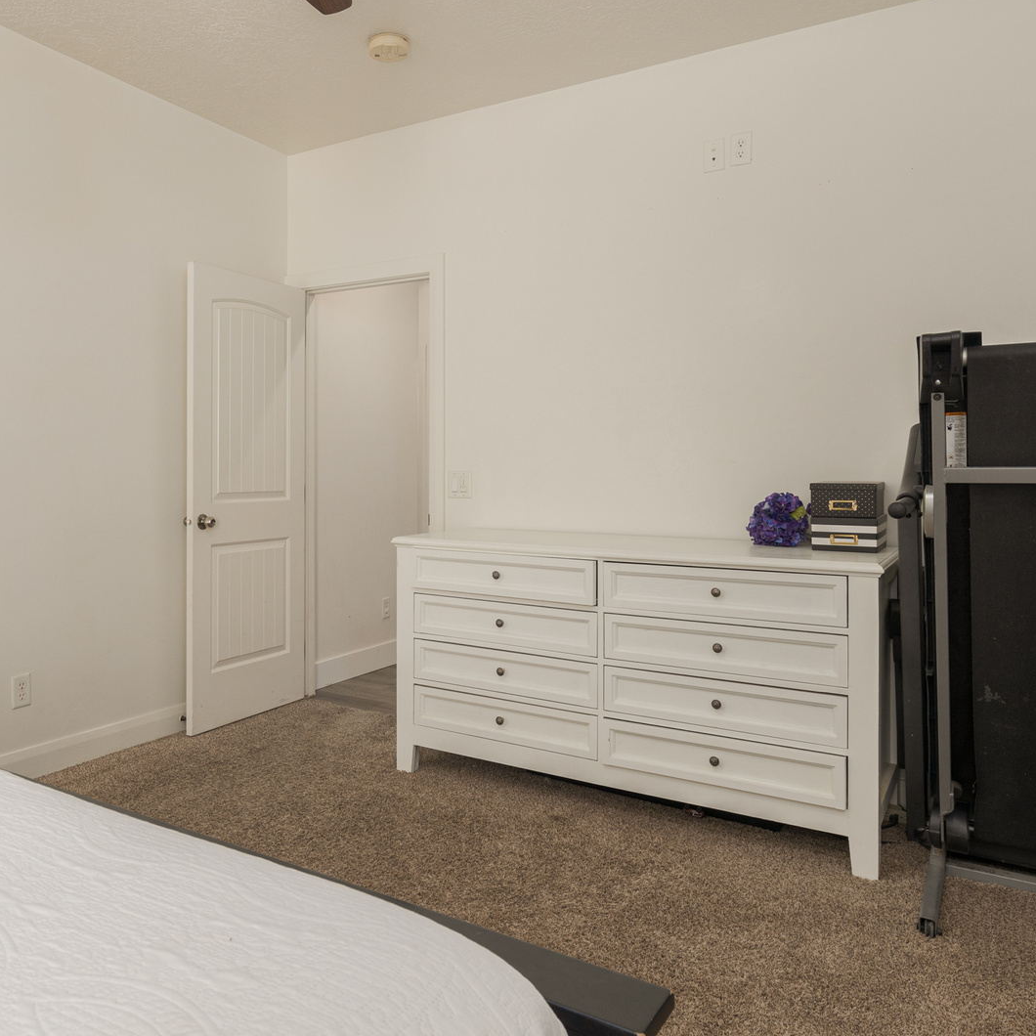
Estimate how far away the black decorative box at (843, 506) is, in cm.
276.8
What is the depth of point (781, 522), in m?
2.90
